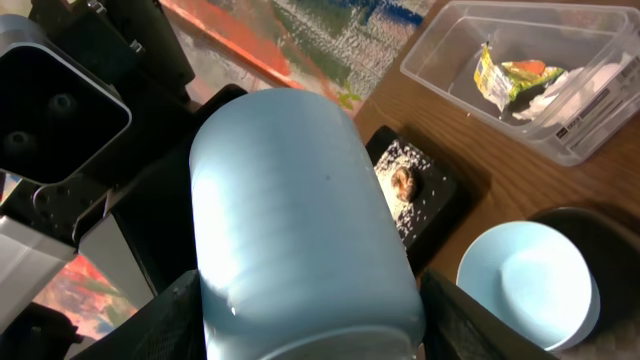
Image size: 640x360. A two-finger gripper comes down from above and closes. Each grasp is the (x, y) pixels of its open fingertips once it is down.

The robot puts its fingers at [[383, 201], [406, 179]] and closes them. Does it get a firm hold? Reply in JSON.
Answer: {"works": false, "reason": "finger_hits_object"}

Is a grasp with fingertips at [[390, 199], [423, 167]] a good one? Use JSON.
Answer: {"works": true}

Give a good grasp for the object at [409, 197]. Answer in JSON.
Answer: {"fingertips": [[394, 197], [421, 174]]}

